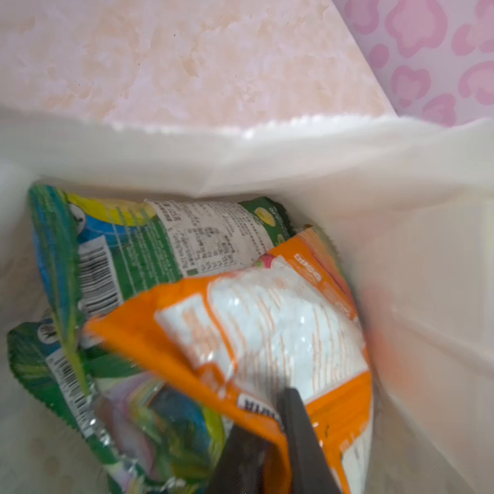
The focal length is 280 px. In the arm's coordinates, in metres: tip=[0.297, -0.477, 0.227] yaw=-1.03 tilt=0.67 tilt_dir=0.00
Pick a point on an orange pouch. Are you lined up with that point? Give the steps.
Orange pouch: pixel (260, 326)
Where the gripper would land, going straight down: (189, 316)
Gap right in the picture ≈ -0.006 m, after correcting for the viewing angle (in raw pixels, the point is right of the landing spot)
Gap up in the picture ≈ 0.027 m, after correcting for the viewing angle (in raw pixels, the point is below the landing spot)
Picture right, in the arm's axes = (cos(yaw), sin(yaw)) = (cos(-1.03), sin(-1.03)) = (0.515, -0.857)
Picture up, in the arm's axes = (-sin(yaw), cos(yaw)) = (0.857, 0.515)
Move = gap right × picture right + gap up × picture up = -0.006 × (0.515, -0.857) + 0.027 × (0.857, 0.515) = (0.020, 0.019) m
Goal = tip + move = (0.297, -0.477) + (0.020, 0.019) = (0.317, -0.458) m
Length of the move = √(0.020² + 0.019²) = 0.028 m
Lined up (within 0.02 m)? 0.028 ≥ 0.02, so no
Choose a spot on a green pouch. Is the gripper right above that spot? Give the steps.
Green pouch: pixel (140, 252)
Where the gripper would land, going straight down: (189, 316)
Gap right in the picture ≈ -0.042 m
Gap up in the picture ≈ 0.050 m
Picture right, in the arm's axes = (cos(yaw), sin(yaw)) = (cos(-1.03), sin(-1.03)) = (0.515, -0.857)
Picture up, in the arm's axes = (-sin(yaw), cos(yaw)) = (0.857, 0.515)
Move = gap right × picture right + gap up × picture up = -0.042 × (0.515, -0.857) + 0.050 × (0.857, 0.515) = (0.021, 0.062) m
Goal = tip + move = (0.297, -0.477) + (0.021, 0.062) = (0.318, -0.415) m
Length of the move = √(0.021² + 0.062²) = 0.065 m
Lined up (within 0.02 m)? 0.065 ≥ 0.02, so no
